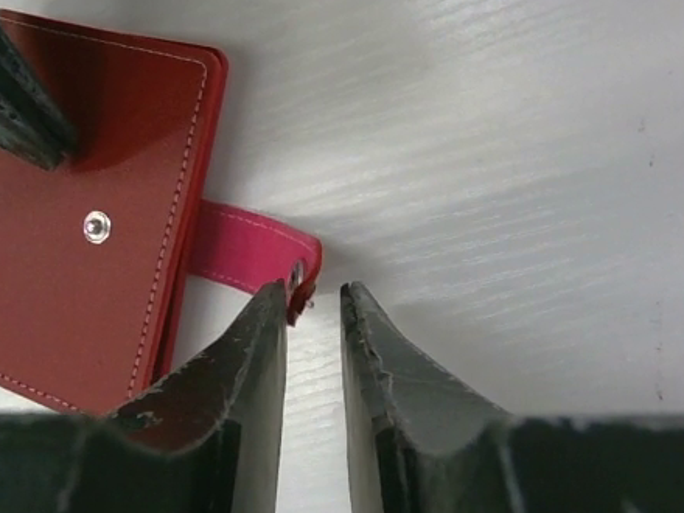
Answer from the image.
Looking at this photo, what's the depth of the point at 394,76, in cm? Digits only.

16.6

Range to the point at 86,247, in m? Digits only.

0.180

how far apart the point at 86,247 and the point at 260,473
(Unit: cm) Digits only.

10.4

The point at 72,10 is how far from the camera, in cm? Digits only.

19.4

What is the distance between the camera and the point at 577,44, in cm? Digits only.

15.2

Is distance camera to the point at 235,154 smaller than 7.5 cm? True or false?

false

